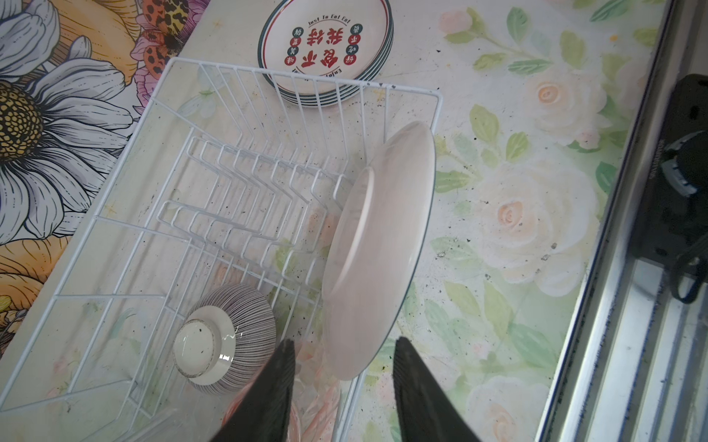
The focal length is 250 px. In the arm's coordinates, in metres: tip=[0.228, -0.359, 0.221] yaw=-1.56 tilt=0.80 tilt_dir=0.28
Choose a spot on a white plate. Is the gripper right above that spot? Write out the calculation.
White plate: at (379, 249)
Going straight down, the gripper lands at: (364, 337)
Offset right in the picture: about 0.011 m
Offset up in the picture: about 0.043 m
Picture right, in the arm's axes = (cos(yaw), sin(yaw)) = (cos(-1.56), sin(-1.56)) = (0.011, -1.000)
Picture up, in the arm's axes = (-sin(yaw), cos(yaw)) = (1.000, 0.011)
Move = offset right * picture right + offset up * picture up = 0.011 * (0.011, -1.000) + 0.043 * (1.000, 0.011) = (0.043, -0.011) m
Target = tip + move = (0.228, -0.359) + (0.043, -0.011) = (0.271, -0.370) m
Length of the move = sqrt(0.043^2 + (-0.011)^2) = 0.044 m
Lined up (within 0.02 m)? 0.044 >= 0.02, so no
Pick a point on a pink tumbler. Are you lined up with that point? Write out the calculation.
Pink tumbler: at (318, 382)
Going straight down, the gripper lands at: (364, 337)
Offset right in the picture: about -0.085 m
Offset up in the picture: about -0.069 m
Picture right, in the arm's axes = (cos(yaw), sin(yaw)) = (cos(-1.56), sin(-1.56)) = (0.011, -1.000)
Picture up, in the arm's axes = (-sin(yaw), cos(yaw)) = (1.000, 0.011)
Move = offset right * picture right + offset up * picture up = -0.085 * (0.011, -1.000) + (-0.069) * (1.000, 0.011) = (-0.070, 0.084) m
Target = tip + move = (0.228, -0.359) + (-0.070, 0.084) = (0.158, -0.275) m
Length of the move = sqrt((-0.070)^2 + 0.084^2) = 0.109 m
Lined up (within 0.02 m)? 0.109 >= 0.02, so no
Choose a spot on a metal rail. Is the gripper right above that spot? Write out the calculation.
Metal rail: at (613, 306)
Going straight down, the gripper lands at: (364, 337)
Offset right in the picture: about 0.215 m
Offset up in the picture: about 0.010 m
Picture right, in the arm's axes = (cos(yaw), sin(yaw)) = (cos(-1.56), sin(-1.56)) = (0.011, -1.000)
Picture up, in the arm's axes = (-sin(yaw), cos(yaw)) = (1.000, 0.011)
Move = offset right * picture right + offset up * picture up = 0.215 * (0.011, -1.000) + 0.010 * (1.000, 0.011) = (0.012, -0.215) m
Target = tip + move = (0.228, -0.359) + (0.012, -0.215) = (0.240, -0.574) m
Length of the move = sqrt(0.012^2 + (-0.215)^2) = 0.215 m
Lined up (within 0.02 m)? 0.215 >= 0.02, so no
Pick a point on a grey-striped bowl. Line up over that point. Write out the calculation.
Grey-striped bowl: at (229, 336)
Going straight down, the gripper lands at: (364, 337)
Offset right in the picture: about -0.153 m
Offset up in the picture: about -0.016 m
Picture right, in the arm's axes = (cos(yaw), sin(yaw)) = (cos(-1.56), sin(-1.56)) = (0.011, -1.000)
Picture up, in the arm's axes = (-sin(yaw), cos(yaw)) = (1.000, 0.011)
Move = offset right * picture right + offset up * picture up = -0.153 * (0.011, -1.000) + (-0.016) * (1.000, 0.011) = (-0.018, 0.153) m
Target = tip + move = (0.228, -0.359) + (-0.018, 0.153) = (0.210, -0.206) m
Length of the move = sqrt((-0.018)^2 + 0.153^2) = 0.154 m
Already lined up (within 0.02 m)? 0.154 >= 0.02, so no
